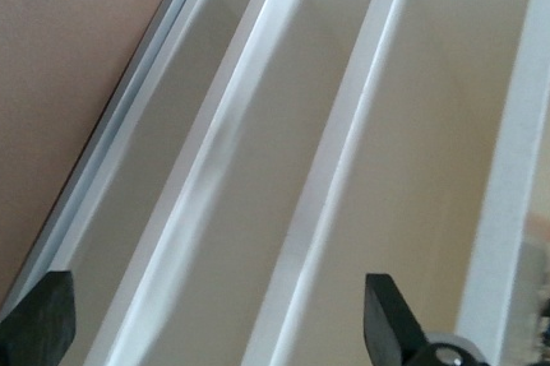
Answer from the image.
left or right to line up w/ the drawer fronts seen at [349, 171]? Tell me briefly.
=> Right!
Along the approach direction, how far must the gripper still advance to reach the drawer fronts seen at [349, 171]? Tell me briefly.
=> About 3.5 centimetres, forward only.
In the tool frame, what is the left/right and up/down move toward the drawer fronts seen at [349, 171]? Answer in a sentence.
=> It's 4.9 centimetres right and 3.6 centimetres up.
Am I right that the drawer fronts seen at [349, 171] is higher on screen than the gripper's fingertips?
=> Yes.
